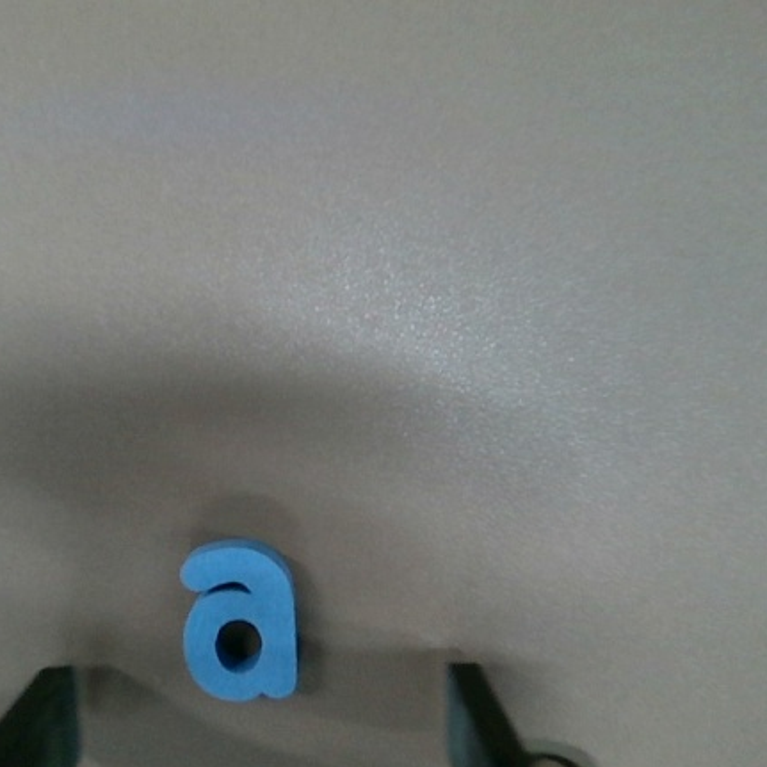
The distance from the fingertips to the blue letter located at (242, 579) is 1.6 inches.
